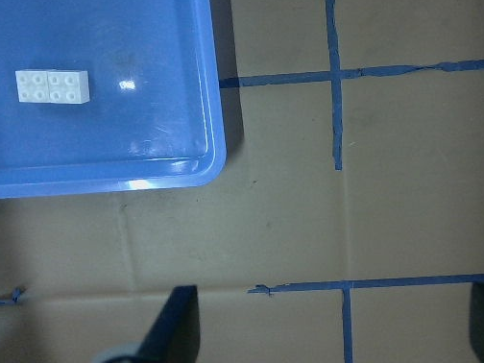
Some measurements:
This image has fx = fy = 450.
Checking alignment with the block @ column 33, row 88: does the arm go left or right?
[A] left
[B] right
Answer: [A] left
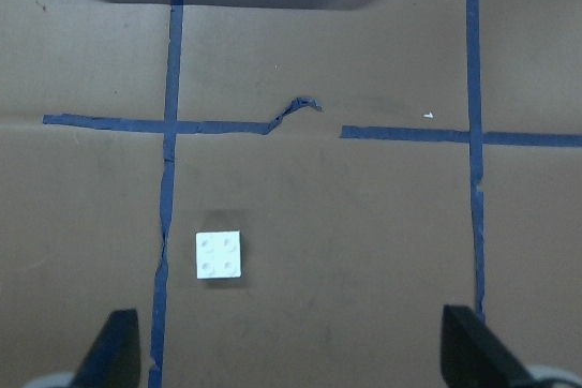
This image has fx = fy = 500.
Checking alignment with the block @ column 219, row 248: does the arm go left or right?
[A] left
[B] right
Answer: [A] left
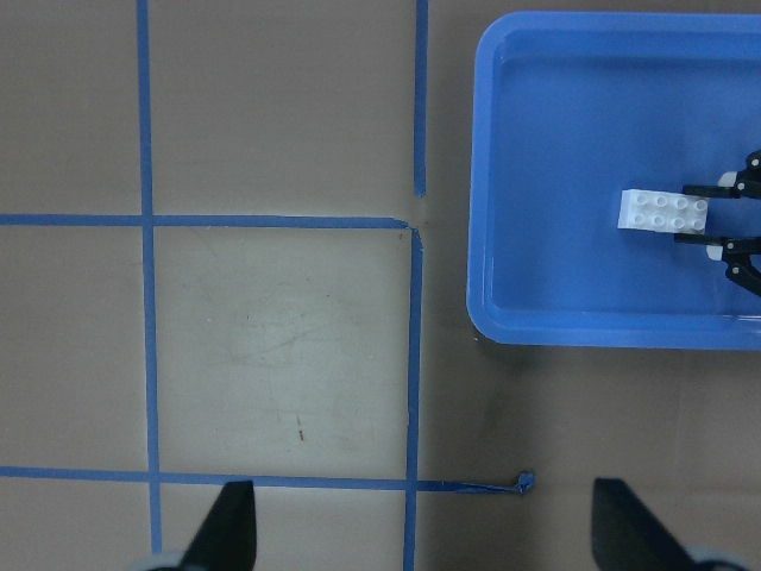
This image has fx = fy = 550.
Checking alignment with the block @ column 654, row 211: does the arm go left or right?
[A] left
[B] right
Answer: [B] right
